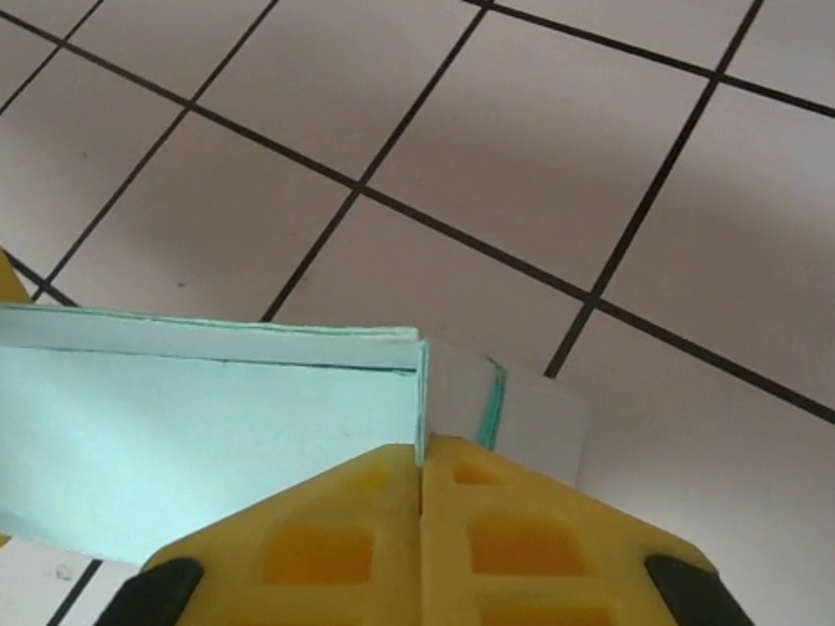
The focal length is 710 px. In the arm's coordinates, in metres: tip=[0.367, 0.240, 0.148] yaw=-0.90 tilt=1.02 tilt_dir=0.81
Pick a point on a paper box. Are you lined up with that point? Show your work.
Paper box: at (132, 439)
Spot straight below the gripper: (524, 573)
Offset right in the image ≈ -0.056 m
Offset up in the image ≈ 0.014 m
Image right, in the arm's axes = (cos(yaw), sin(yaw)) = (cos(-0.90), sin(-0.90)) = (0.622, -0.783)
Image up, in the arm's axes = (-sin(yaw), cos(yaw)) = (0.783, 0.622)
Move = offset right * image right + offset up * image up = -0.056 * (0.622, -0.783) + 0.014 * (0.783, 0.622) = (-0.024, 0.053) m
Goal = tip + move = (0.367, 0.240) + (-0.024, 0.053) = (0.343, 0.293) m
Length of the move = sqrt((-0.024)^2 + 0.053^2) = 0.058 m
Lined up (within 0.02 m)? 0.058 >= 0.02, so no
